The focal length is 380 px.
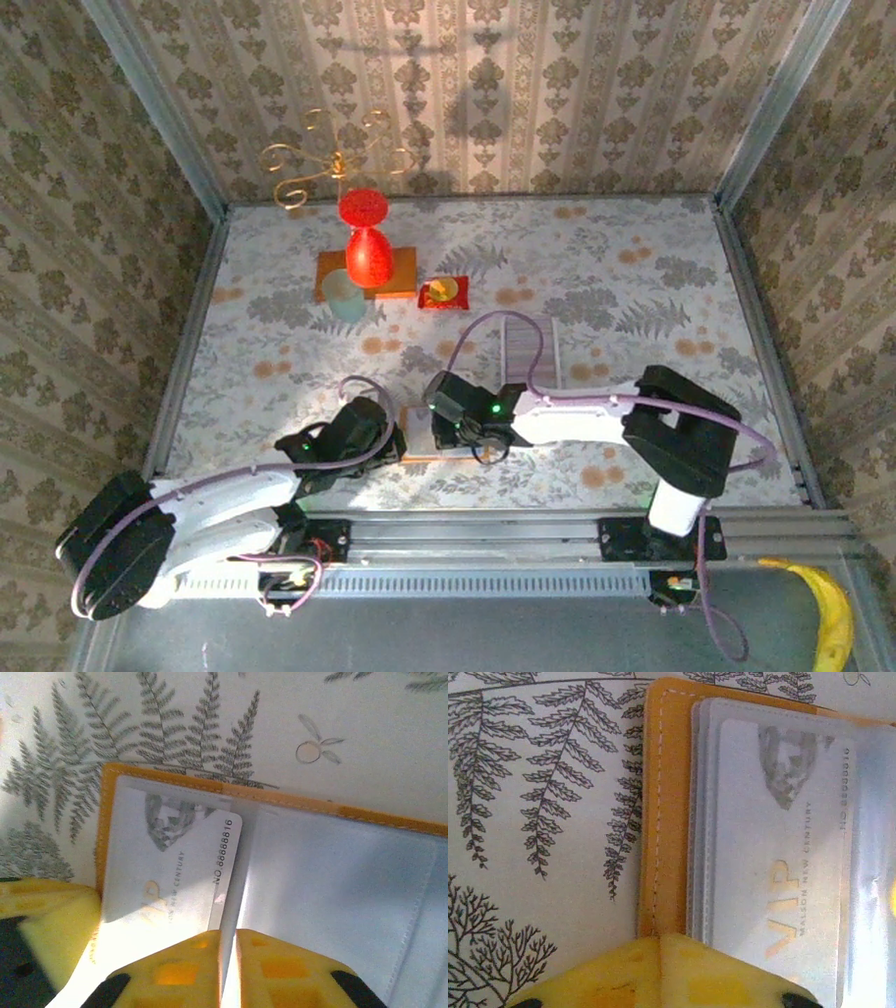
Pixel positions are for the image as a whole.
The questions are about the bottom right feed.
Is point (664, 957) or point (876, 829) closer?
point (664, 957)

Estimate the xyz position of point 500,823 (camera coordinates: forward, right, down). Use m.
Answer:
(0.078, -0.036, -0.003)

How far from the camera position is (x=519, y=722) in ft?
0.258

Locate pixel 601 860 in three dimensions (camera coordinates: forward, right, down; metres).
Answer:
(0.091, -0.017, 0.005)

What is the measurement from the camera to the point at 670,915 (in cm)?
9.6

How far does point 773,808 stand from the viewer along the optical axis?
10.2 centimetres

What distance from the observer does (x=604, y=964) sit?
0.254 ft

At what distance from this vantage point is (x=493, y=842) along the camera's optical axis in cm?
7.8

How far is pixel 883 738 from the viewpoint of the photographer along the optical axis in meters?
0.126

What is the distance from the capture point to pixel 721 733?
9.2 centimetres

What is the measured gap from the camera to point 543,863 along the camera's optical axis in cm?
8.4

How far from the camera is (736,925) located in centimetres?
10.0

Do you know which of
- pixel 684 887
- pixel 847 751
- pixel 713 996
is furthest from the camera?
pixel 847 751

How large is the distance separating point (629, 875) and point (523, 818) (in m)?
0.029

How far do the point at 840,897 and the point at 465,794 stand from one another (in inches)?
4.22

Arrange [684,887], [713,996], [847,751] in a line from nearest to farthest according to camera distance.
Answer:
[713,996], [684,887], [847,751]

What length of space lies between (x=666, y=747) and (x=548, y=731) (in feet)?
0.090

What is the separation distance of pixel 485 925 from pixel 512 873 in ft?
0.039

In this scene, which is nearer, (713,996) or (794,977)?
(713,996)

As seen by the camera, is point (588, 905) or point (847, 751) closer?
point (588, 905)

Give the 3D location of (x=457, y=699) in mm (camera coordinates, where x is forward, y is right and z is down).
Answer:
(72, -43, -28)

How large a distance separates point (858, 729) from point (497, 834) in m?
0.110
